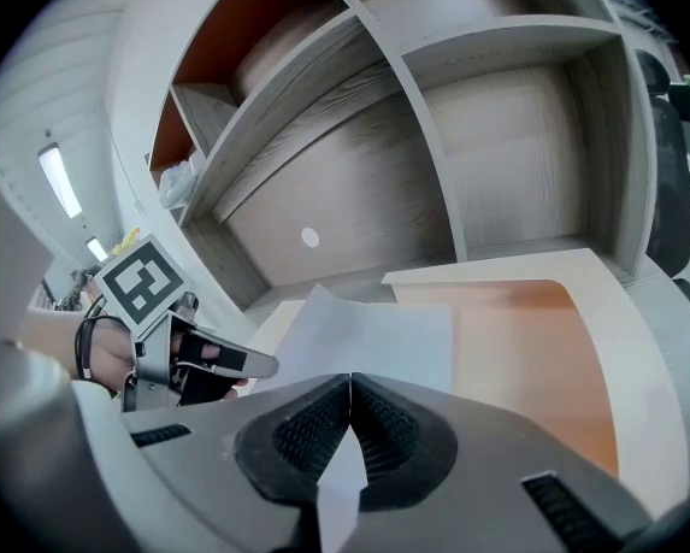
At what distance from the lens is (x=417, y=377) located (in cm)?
15.3

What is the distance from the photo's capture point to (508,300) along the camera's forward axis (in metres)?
0.16

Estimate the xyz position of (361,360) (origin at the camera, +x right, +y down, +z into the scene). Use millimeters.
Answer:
(20, 102, 205)

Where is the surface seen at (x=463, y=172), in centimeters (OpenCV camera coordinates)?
(17.8, -16.0, 22.6)

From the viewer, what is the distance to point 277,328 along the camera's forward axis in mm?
346

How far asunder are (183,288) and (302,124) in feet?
1.03

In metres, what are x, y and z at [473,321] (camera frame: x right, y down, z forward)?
(0.145, 0.049, 0.173)

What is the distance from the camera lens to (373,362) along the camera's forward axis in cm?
19.5

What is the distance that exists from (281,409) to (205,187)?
45.0 cm

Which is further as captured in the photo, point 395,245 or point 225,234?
point 225,234

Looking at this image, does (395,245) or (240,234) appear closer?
(395,245)

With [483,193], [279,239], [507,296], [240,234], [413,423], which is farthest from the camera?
[240,234]

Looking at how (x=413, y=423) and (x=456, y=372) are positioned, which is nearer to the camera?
(x=413, y=423)

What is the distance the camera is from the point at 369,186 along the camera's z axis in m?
0.30

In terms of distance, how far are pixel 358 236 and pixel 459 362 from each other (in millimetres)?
293

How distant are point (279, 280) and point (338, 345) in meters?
0.41

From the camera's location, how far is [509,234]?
23.9 centimetres

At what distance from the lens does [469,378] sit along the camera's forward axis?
12.9 centimetres

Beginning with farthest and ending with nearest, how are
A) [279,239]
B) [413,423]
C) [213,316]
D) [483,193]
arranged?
[213,316]
[279,239]
[483,193]
[413,423]

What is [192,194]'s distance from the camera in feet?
1.02

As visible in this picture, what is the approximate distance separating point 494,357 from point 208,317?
6.340ft

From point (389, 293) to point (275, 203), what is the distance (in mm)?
337

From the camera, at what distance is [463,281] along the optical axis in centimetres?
15.9
